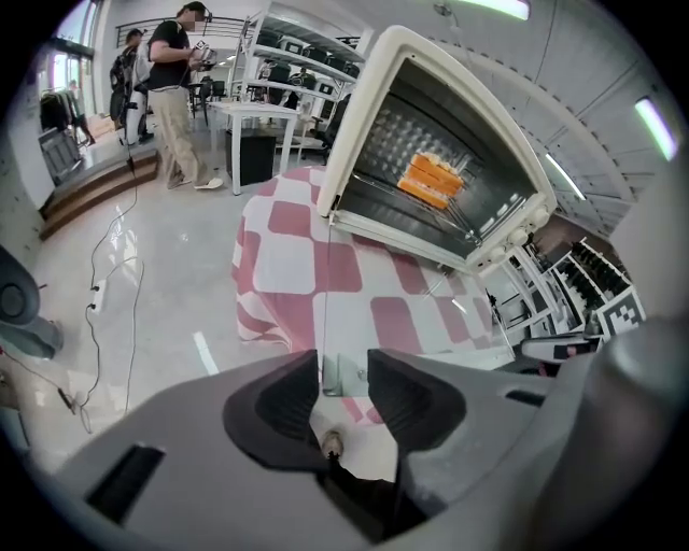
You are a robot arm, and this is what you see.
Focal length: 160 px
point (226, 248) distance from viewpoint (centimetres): 92
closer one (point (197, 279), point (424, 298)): point (424, 298)
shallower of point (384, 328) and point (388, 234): point (384, 328)
